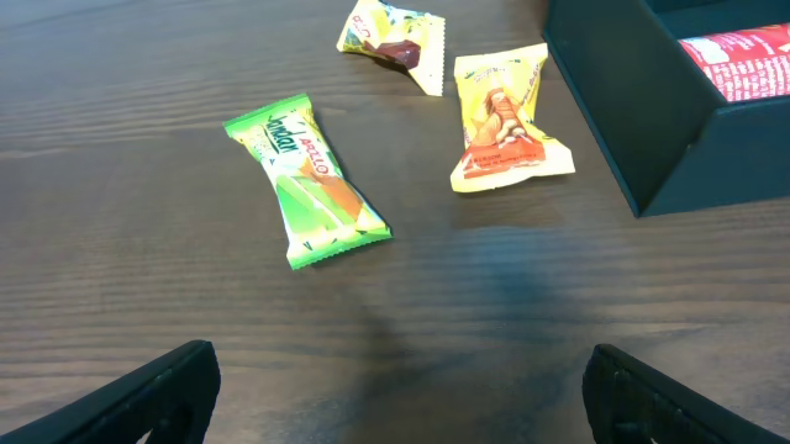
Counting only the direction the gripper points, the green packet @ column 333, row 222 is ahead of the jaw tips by 12.0 cm.
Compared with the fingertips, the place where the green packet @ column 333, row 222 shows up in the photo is higher.
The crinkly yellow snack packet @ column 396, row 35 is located 25.8 cm from the end effector's fingertips.
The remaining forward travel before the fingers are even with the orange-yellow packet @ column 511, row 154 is 14.0 cm.
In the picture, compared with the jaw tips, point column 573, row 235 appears higher.
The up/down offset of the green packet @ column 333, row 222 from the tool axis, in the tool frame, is 2.1 cm down.
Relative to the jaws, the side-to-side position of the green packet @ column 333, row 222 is 3.3 cm to the left.
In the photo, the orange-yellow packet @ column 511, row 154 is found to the right of the gripper.
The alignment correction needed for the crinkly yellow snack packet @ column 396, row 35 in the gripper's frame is 0.1 cm to the left and 6.7 cm up.
